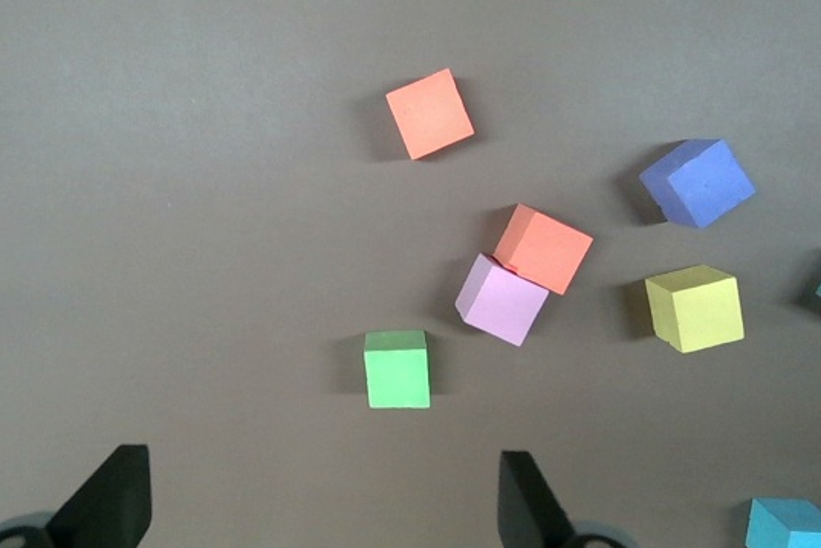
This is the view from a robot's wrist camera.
### Would you mind estimating how wide the orange block at (427,106) is? No need to be exact.
roughly 6cm

### distance camera the blue block at (699,181)
No need to be exact.
roughly 53cm

### If I'm looking through this camera, how far away is the yellow block at (696,305)? No need to be exact.
roughly 55cm

